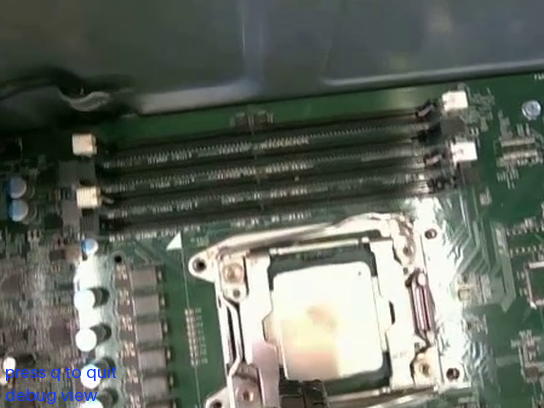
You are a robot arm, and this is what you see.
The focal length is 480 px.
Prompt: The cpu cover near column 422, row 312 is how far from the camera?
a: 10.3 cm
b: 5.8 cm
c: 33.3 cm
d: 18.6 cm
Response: d

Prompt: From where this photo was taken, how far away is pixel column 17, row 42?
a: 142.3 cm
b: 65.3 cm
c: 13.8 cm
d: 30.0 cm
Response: c

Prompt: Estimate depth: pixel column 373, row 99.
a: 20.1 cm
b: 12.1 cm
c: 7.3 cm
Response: a

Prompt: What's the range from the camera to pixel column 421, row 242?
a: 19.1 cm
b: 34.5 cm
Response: a

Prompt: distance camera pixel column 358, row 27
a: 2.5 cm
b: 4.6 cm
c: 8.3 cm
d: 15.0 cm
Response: d

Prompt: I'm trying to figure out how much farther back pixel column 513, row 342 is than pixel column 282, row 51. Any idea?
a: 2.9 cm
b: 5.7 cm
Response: a

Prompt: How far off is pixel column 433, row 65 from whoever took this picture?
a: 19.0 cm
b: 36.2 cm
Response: a

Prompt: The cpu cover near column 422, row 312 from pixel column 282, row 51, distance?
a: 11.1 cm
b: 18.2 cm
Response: a

